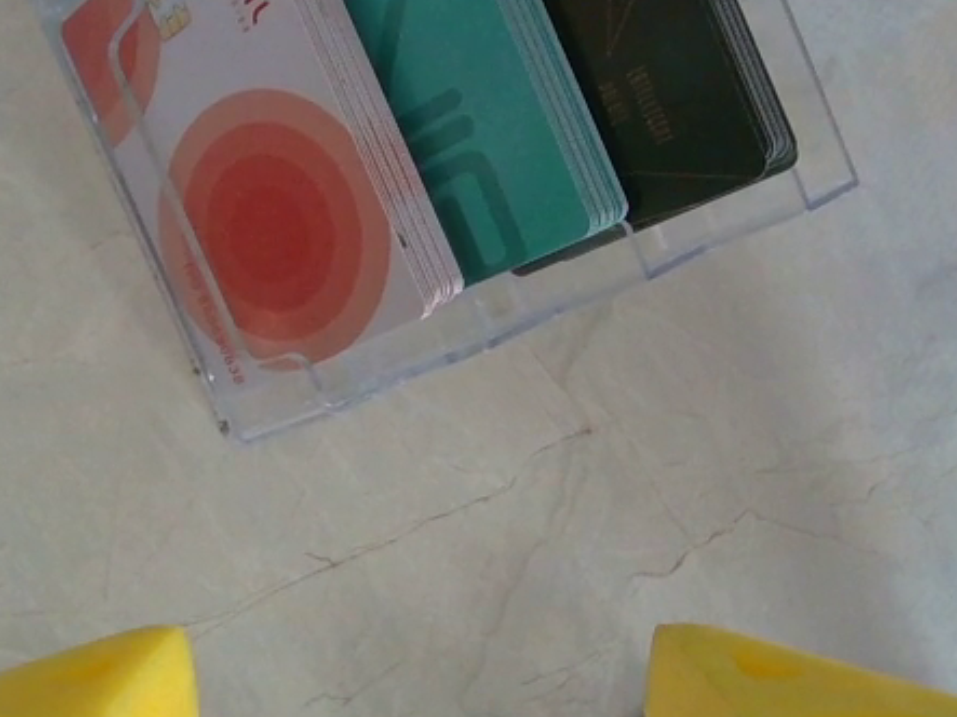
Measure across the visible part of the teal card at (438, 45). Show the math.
Actual size: about 2.7 cm
Edge pixels: (378, 72), (505, 17)
Apparent size = sqrt((505 - 378)^2 + (72 - 17)^2) = 138 px
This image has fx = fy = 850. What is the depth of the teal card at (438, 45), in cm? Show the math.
Depth = focal length * actual size / apparent size = 850 * 2.7 / 138 = 16.6 cm
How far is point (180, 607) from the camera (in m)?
0.17
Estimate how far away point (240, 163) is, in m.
0.17
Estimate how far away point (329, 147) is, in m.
0.16
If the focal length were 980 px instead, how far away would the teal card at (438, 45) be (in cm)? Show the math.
Depth = focal length * actual size / apparent size = 980 * 2.7 / 138 = 19.2 cm
